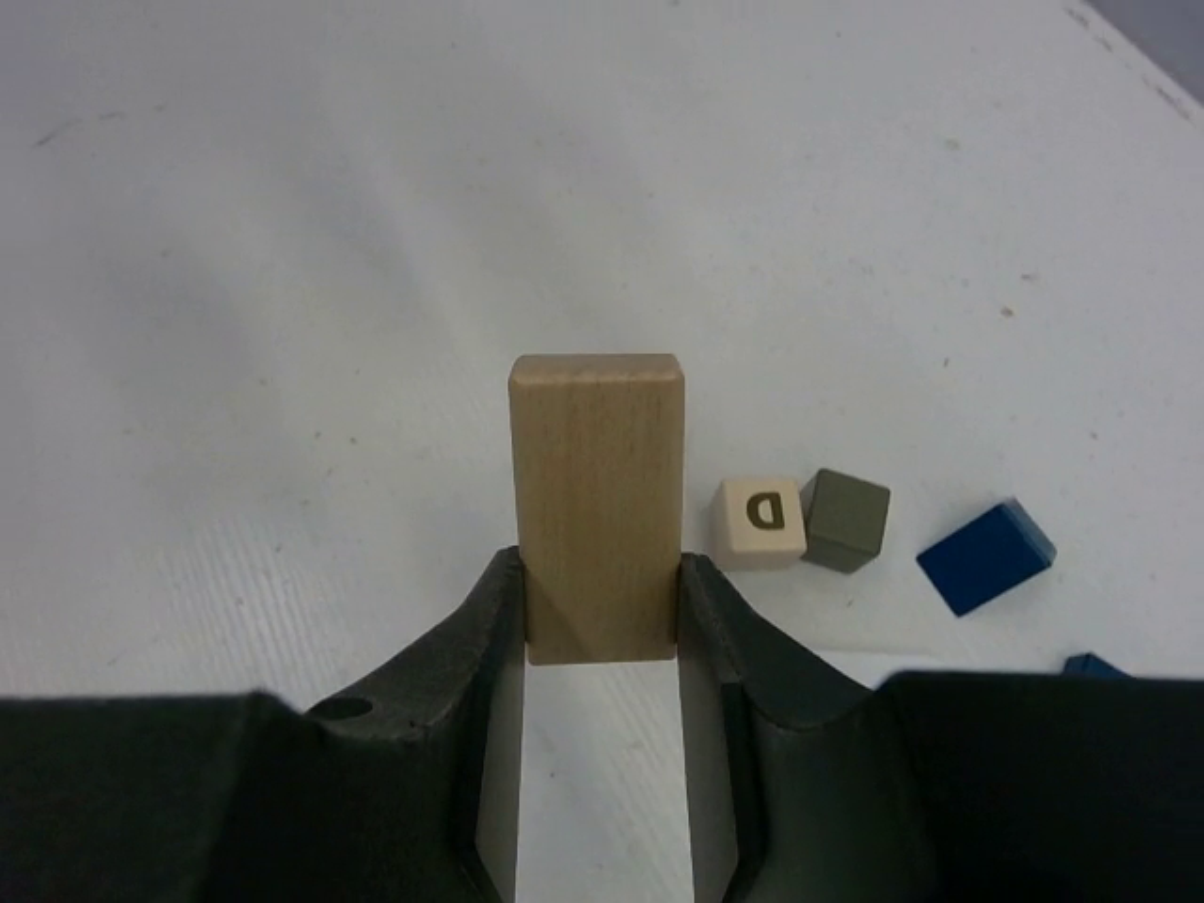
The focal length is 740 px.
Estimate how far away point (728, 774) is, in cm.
6.8
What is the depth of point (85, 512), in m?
0.285
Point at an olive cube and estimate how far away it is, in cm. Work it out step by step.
Position in the image: (847, 508)
Opposite edges: (833, 569), (849, 476)
Size in pixels = √((849 - 833)² + (569 - 476)²) = 94 px
Actual size ≈ 3.7 cm
Depth = focal length · actual size / size in pixels = 740 · 3.7 / 94 = 29.1 cm
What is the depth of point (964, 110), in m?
0.395
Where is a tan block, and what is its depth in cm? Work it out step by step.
Position in the image: (759, 535)
Opposite edges: (759, 478), (759, 569)
Size in pixels = 569 - 478 = 91 px
Actual size ≈ 3.5 cm
Depth = focal length · actual size / size in pixels = 740 · 3.5 / 91 = 28.5 cm
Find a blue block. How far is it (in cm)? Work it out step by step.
Position in the image: (1001, 546)
Opposite edges: (967, 526), (1008, 589)
Size in pixels = √((1008 - 967)² + (589 - 526)²) = 75 px
Actual size ≈ 2.8 cm
Depth = focal length · actual size / size in pixels = 740 · 2.8 / 75 = 27.6 cm
